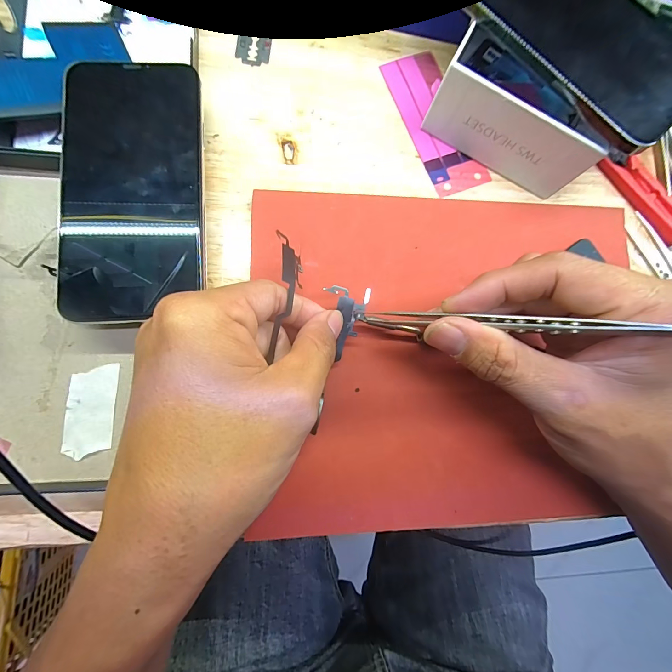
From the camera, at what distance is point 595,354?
0.130 meters

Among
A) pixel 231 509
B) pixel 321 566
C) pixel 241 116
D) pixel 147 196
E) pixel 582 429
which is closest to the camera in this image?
pixel 231 509

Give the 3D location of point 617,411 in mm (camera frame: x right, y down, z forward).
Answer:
(108, 29, 123)

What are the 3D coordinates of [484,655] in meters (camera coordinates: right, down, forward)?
(0.135, 0.290, 0.292)

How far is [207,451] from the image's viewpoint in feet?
0.338

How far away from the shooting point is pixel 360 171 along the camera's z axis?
21.1 cm

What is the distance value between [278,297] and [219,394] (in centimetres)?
6.0

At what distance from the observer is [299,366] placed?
13.0 cm

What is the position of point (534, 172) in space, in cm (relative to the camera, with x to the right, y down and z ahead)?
(12.8, -10.6, 20.8)

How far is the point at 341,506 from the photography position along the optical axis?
17.5cm

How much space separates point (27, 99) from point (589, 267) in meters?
0.284

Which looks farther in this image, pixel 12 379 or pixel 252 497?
pixel 12 379

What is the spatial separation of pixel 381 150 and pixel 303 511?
22.7cm

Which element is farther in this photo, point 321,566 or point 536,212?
point 321,566

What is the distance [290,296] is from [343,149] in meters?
0.120

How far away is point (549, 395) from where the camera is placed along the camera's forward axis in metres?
0.128

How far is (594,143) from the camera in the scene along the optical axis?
176 mm

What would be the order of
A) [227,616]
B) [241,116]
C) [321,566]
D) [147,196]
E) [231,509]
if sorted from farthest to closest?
[321,566], [227,616], [241,116], [147,196], [231,509]

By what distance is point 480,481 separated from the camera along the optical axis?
7.31 inches

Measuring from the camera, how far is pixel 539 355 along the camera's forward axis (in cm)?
13.3

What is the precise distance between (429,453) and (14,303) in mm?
240

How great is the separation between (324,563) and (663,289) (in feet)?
1.216

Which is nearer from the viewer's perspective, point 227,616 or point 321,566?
point 227,616
